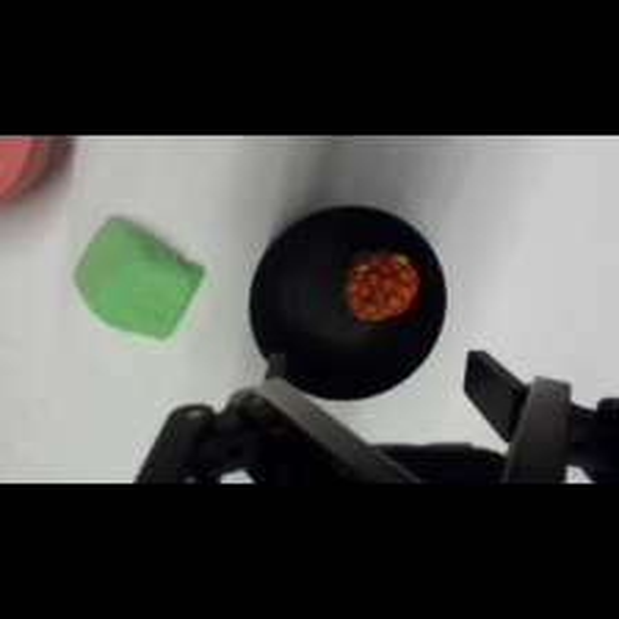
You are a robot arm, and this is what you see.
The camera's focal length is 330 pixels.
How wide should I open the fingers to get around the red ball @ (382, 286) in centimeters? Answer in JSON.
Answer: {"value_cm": 6.8}
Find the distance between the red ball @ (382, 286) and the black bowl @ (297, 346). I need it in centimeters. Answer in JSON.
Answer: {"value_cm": 10.4}
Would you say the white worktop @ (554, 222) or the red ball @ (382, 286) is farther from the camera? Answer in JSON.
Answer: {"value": "white worktop"}
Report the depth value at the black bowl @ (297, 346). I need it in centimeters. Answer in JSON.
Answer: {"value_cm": 33.8}
